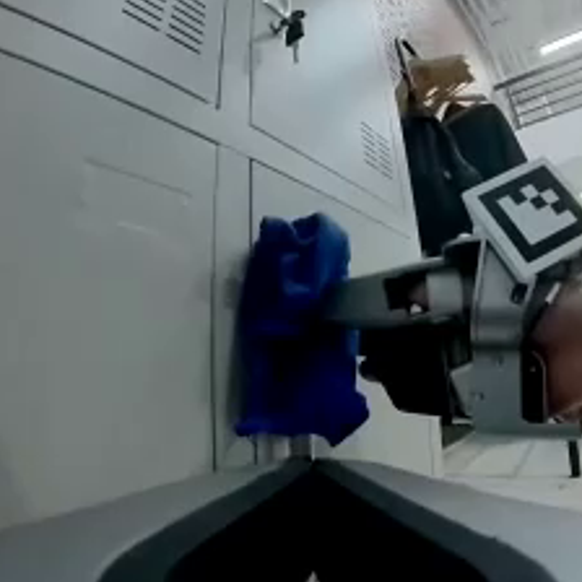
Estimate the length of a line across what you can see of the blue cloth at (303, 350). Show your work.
True size: about 14.0 cm
Opposite edges: (302, 432), (307, 216)
Size in pixels = sqrt((307 - 302)^2 + (432 - 216)^2) = 216 px
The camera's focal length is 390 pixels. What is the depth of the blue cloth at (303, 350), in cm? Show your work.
Distance from the camera = focal length * true size / size in pixels = 390 * 14.0 / 216 = 25.3 cm
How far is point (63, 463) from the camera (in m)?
0.149
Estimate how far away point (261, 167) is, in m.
0.297
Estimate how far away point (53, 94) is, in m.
0.178
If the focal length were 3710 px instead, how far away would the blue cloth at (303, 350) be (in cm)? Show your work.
Distance from the camera = focal length * true size / size in pixels = 3710 * 14.0 / 216 = 240.5 cm
